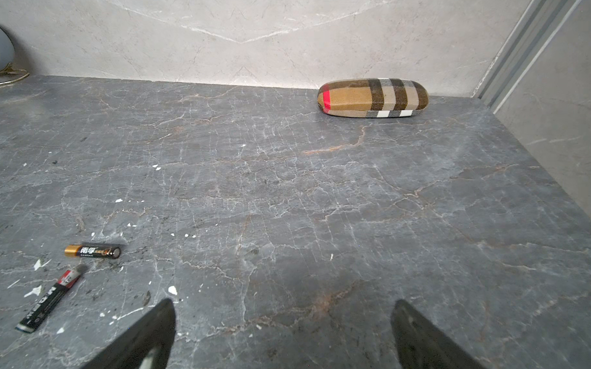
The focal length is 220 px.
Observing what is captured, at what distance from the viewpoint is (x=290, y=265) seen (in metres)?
0.189

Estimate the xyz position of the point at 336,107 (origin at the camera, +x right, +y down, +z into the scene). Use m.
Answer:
(0.059, -0.106, 0.322)

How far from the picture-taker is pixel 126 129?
1.002 ft

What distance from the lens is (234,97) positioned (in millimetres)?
370

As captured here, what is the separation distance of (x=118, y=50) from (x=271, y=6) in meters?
0.306

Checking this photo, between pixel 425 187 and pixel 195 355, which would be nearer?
pixel 195 355

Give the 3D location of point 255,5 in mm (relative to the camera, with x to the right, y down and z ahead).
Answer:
(-66, -269, 347)

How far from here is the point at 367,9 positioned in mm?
345

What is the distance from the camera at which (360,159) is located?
28.1cm

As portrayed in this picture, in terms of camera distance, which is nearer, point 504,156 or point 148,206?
point 148,206

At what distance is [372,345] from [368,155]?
0.196 metres

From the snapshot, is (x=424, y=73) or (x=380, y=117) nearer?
(x=380, y=117)

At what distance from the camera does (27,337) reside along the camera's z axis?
0.481ft

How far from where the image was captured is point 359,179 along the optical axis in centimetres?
25.8

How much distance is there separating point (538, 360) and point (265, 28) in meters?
0.470

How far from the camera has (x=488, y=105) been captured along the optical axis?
406 millimetres

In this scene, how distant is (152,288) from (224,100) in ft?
0.941
